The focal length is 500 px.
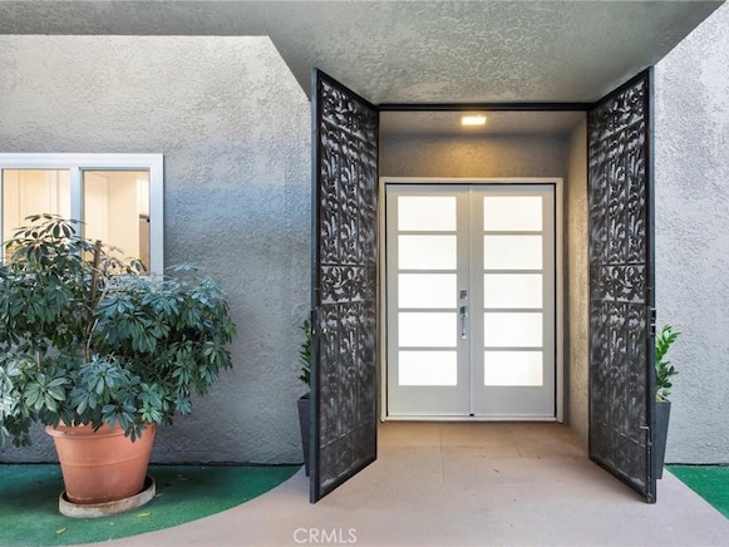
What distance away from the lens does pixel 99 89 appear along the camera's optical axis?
4062 millimetres

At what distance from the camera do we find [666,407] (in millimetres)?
3454

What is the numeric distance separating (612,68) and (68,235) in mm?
3664

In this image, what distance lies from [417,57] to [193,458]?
3.44 meters

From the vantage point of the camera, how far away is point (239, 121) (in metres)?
4.06

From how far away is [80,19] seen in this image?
109 inches

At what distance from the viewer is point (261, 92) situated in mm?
4040

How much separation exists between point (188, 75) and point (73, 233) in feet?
5.08

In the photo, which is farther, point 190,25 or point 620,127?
point 620,127

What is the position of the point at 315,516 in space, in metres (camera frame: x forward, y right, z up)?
(2.96, -0.29, -1.43)

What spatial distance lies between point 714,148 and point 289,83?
3.34 m

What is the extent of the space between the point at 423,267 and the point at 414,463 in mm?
1866

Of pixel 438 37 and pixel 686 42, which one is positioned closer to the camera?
pixel 438 37

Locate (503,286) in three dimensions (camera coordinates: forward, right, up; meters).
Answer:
(4.88, 1.36, -0.13)

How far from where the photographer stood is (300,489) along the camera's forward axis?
3.38 m

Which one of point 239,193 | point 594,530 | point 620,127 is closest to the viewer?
point 594,530

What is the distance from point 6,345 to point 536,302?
4.33m

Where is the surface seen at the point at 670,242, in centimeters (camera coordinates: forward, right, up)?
(387, 236, 24)

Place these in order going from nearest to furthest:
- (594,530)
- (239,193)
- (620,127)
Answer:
(594,530) < (620,127) < (239,193)

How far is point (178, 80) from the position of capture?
4045 mm

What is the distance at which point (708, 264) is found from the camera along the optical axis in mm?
3863

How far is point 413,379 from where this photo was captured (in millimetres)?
4898

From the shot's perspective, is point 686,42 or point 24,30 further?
point 686,42
